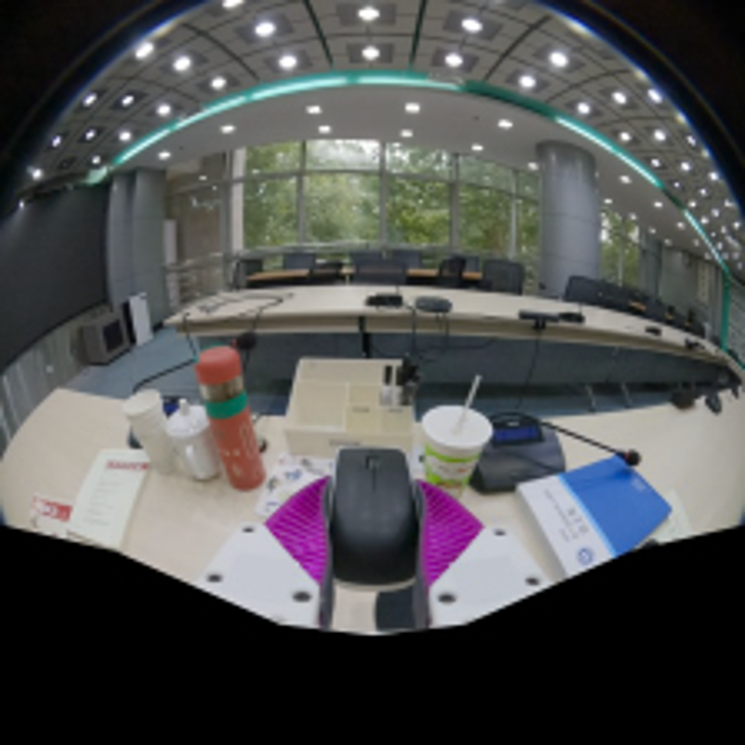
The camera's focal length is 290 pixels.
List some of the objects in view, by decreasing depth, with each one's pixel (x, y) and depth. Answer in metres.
black office chair: [410, 257]; 4.310 m
black office chair: [244, 267]; 4.235 m
black office chair: [291, 261]; 4.081 m
black office chair: [500, 277]; 2.778 m
black office chair: [583, 291]; 2.675 m
black office chair: [450, 271]; 2.655 m
black office chair: [324, 274]; 2.609 m
black office chair: [370, 271]; 2.419 m
beige storage box: [334, 404]; 0.527 m
white paper cup: [144, 414]; 0.349 m
white paper cup: [453, 453]; 0.332 m
red thermos bottle: [217, 370]; 0.327 m

